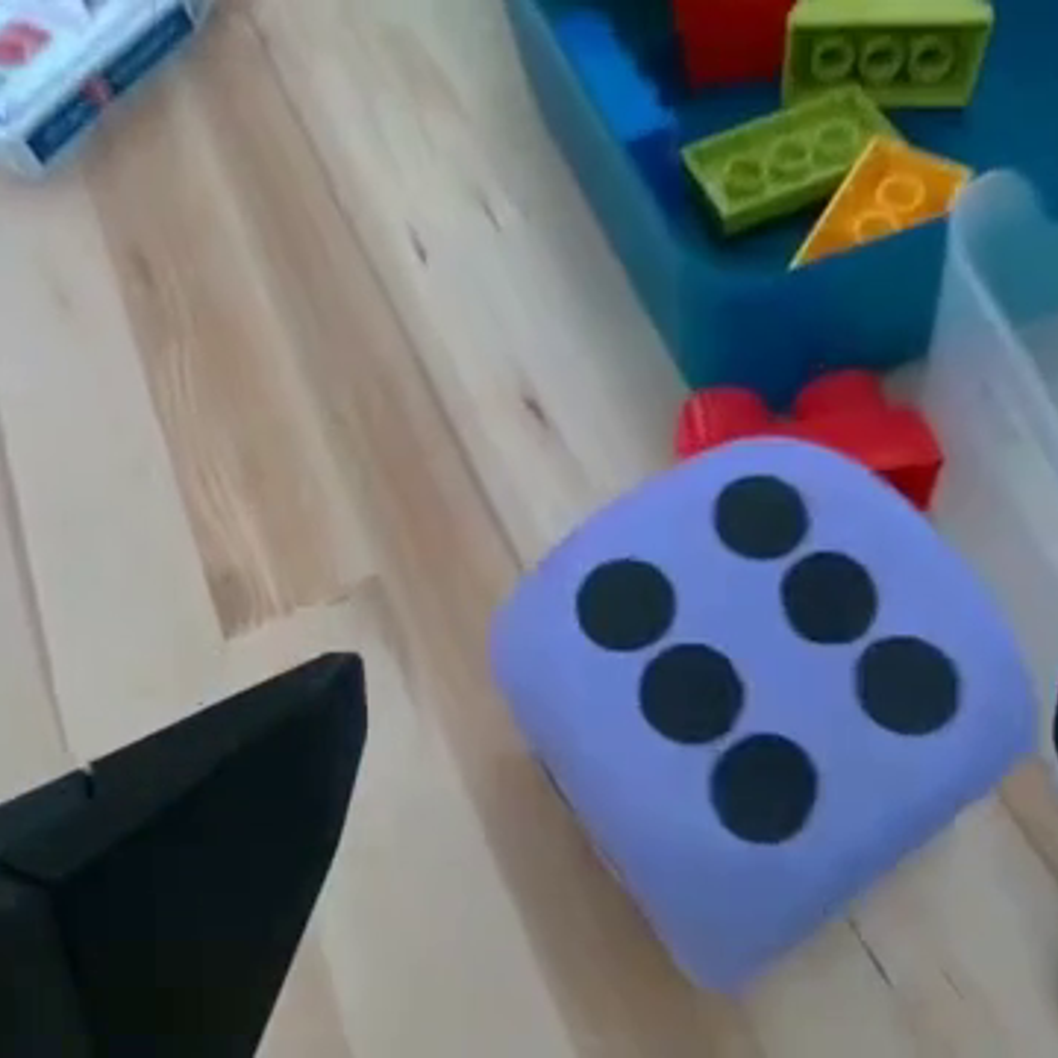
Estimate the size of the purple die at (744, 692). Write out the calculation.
True span ~ 7.9 cm
Edges: (580, 815), (946, 544)
Span in the image = sqrt((946 - 580)**2 + (815 - 544)**2) = 455 px
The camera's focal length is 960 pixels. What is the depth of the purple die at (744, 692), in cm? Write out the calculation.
Depth = focal length * true span / span in the image = 960 * 7.9 / 455 = 16.7 cm
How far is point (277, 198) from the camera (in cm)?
32.6
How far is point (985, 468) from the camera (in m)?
0.218
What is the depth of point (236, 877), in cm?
7.8
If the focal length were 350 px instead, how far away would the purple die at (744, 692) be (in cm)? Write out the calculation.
Depth = focal length * true span / span in the image = 350 * 7.9 / 455 = 6.1 cm
